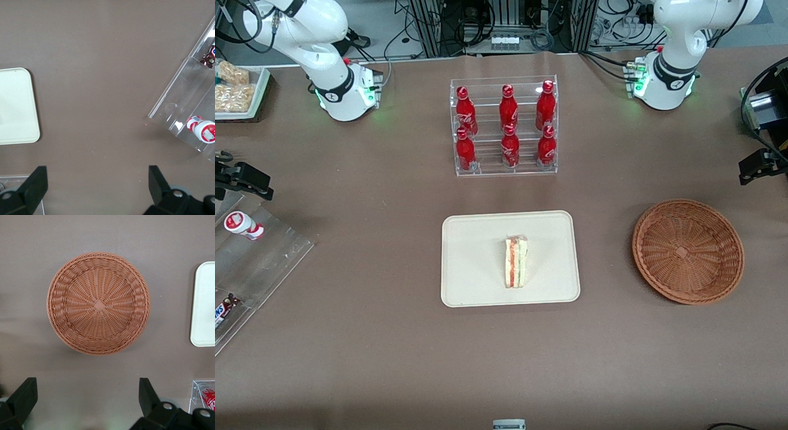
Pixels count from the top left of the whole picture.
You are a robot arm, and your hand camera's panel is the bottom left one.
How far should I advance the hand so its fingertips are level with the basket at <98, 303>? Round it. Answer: 0.39 m
